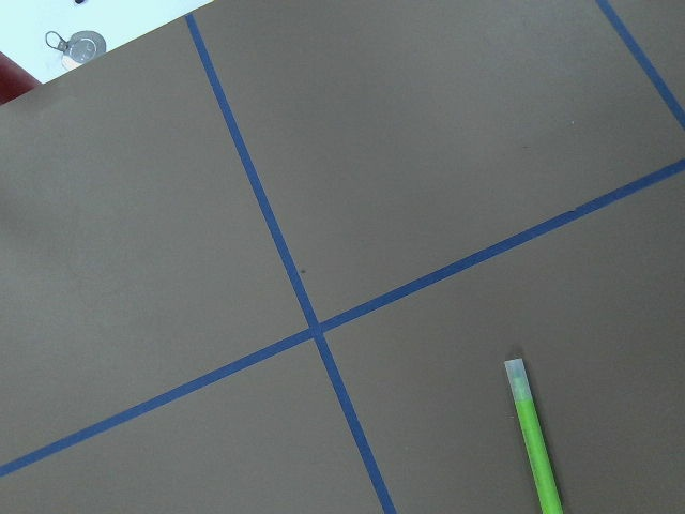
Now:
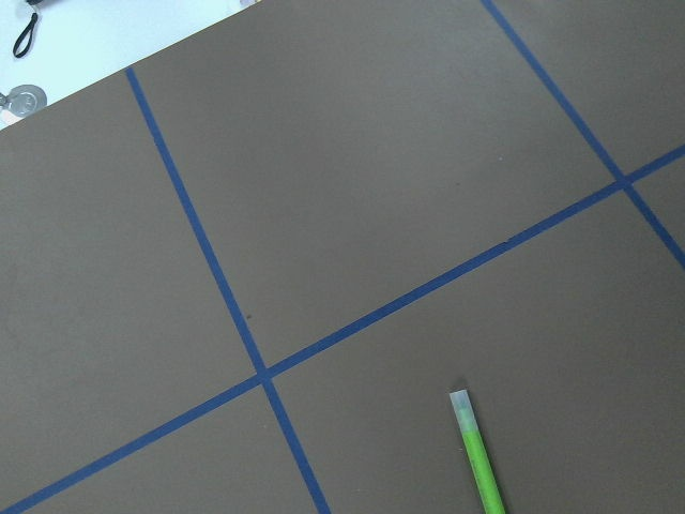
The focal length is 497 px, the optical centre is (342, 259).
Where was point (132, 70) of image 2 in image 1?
[192, 16]
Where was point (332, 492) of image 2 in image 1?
[379, 448]
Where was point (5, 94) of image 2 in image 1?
[66, 40]
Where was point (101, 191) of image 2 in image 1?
[160, 138]
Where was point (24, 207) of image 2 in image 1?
[86, 151]
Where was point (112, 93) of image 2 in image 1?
[174, 40]
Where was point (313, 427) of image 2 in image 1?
[362, 384]
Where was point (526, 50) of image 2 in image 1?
[608, 7]
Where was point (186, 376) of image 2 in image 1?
[240, 326]
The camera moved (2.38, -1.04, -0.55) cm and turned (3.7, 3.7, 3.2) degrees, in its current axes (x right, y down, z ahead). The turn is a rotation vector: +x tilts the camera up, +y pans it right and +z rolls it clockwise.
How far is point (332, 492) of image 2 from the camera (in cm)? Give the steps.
Match in image 1: (379, 448)
Lens distortion: small
Without the rotation = (379, 448) rotated by (-3.7, -3.7, -3.2) degrees = (359, 483)
Disparity in x = 359 − 332 = 27 px
Pixels from centre = 359 − 342 = 17 px
Depth = (focal length × move right − pixels from centre × move ahead) / disparity = (497 × 2.38 − 17 × (-0.55)) / 27 = (1182.86 − (-9.35)) / 27 = 1192.21 / 27 = 44.2 cm
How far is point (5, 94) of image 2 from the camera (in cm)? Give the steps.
Match in image 1: (66, 40)
Lens distortion: small
Without the rotation = (66, 40) rotated by (-3.7, -3.7, -3.2) degrees = (19, 86)
Disparity in x = 19 − 5 = 14 px
Pixels from centre = 19 − 342 = -323 px
Depth = (focal length × move right − pixels from centre × move ahead) / disparity = (497 × 2.38 − (-323) × (-0.55)) / 14 = (1182.86 − 177.65) / 14 = 1005.21 / 14 = 71.8 cm
